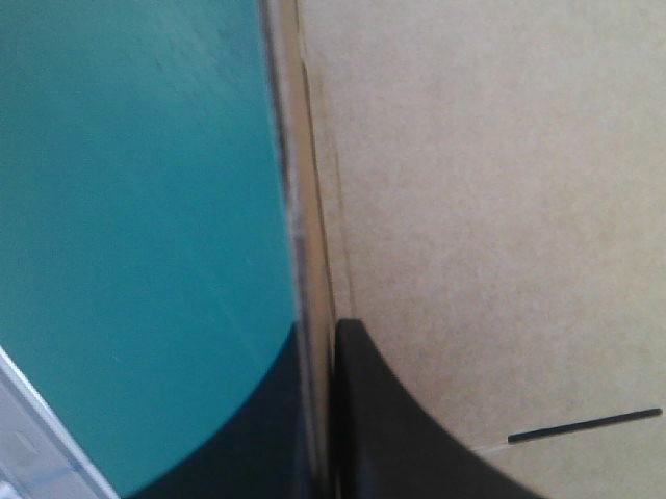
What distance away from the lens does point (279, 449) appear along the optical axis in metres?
0.07

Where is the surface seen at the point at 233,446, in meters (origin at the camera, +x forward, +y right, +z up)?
(0.069, -0.013, -0.030)

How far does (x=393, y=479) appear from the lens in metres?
0.06

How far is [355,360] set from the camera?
9.6 centimetres

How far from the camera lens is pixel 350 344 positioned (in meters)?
0.10

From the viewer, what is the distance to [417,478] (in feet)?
0.20

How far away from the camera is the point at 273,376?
0.09 meters

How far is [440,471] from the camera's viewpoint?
63 millimetres

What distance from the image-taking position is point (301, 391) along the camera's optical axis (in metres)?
0.09

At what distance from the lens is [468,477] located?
6.2 cm
